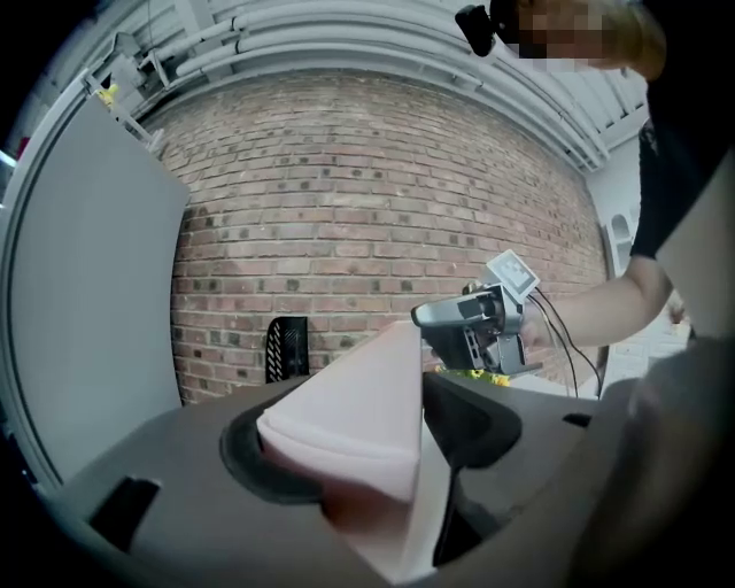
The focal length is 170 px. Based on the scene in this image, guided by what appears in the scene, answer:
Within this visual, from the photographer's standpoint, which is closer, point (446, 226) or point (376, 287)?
point (376, 287)

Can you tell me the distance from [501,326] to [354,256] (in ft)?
1.46

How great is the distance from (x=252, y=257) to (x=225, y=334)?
10.54 inches

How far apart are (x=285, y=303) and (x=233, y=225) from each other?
33.7 centimetres

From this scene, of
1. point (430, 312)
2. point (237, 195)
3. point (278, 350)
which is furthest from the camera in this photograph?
point (237, 195)

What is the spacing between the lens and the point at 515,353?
172 millimetres

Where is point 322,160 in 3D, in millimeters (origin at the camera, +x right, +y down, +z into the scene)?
(-177, -489, 544)

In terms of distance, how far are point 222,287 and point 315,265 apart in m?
0.33

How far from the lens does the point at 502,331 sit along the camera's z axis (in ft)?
0.58

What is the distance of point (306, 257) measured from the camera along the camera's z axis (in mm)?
519

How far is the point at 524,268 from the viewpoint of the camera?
0.19 metres

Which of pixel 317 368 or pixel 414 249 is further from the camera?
pixel 414 249

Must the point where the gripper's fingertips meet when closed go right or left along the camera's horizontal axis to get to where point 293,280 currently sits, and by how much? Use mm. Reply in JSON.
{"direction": "left", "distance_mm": 243}

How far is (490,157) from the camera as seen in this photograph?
683 mm

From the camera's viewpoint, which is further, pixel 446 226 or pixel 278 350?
pixel 446 226

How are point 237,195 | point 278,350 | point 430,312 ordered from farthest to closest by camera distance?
point 237,195, point 278,350, point 430,312

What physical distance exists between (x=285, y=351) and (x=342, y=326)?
19.5cm

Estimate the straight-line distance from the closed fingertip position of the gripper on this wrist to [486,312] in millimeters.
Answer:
151

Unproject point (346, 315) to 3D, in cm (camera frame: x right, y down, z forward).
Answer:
(-7.2, 7.4, 52.6)

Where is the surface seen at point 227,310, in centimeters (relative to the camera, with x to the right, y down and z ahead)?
(-45.9, 6.3, 46.9)

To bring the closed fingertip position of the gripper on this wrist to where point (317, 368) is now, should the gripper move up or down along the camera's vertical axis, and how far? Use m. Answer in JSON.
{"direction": "down", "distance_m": 0.186}

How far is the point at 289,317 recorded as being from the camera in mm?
493

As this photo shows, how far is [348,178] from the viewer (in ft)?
1.82

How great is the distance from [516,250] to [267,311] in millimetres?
1042

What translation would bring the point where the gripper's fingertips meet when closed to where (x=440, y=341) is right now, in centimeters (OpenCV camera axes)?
(9.3, 1.9, 12.4)

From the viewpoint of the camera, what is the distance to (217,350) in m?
0.45

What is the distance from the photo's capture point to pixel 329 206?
0.54 m
